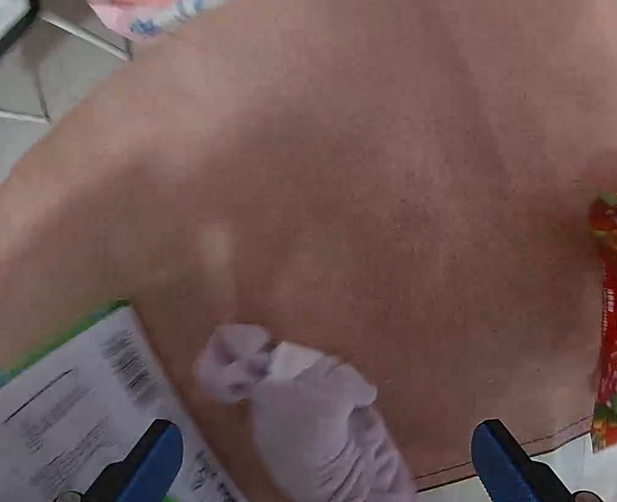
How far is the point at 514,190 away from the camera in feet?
0.364

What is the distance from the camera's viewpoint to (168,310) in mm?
138

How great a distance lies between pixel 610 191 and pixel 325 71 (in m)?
0.110

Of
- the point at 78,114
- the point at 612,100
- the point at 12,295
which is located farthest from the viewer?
the point at 12,295

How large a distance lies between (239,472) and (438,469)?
0.092 m

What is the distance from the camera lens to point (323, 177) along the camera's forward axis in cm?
12.0

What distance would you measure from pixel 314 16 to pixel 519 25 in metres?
0.070

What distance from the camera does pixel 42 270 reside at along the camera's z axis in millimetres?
144

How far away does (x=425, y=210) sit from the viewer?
0.117 meters

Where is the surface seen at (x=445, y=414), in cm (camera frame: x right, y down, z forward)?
(5.5, 6.3, 13.0)

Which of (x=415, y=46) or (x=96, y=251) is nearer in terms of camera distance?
(x=415, y=46)

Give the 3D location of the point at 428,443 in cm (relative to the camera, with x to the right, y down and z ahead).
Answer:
(5.0, 7.8, 13.4)

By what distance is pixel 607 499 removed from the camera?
128 mm

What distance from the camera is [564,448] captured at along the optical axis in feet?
0.412

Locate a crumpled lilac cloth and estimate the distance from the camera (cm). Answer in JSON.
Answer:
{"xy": [323, 444], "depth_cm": 10.8}

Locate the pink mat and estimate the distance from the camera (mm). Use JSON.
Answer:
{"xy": [353, 157], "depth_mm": 117}

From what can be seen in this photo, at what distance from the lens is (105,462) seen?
0.312 ft

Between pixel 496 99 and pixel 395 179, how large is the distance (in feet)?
0.149

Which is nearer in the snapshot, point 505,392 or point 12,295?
point 505,392
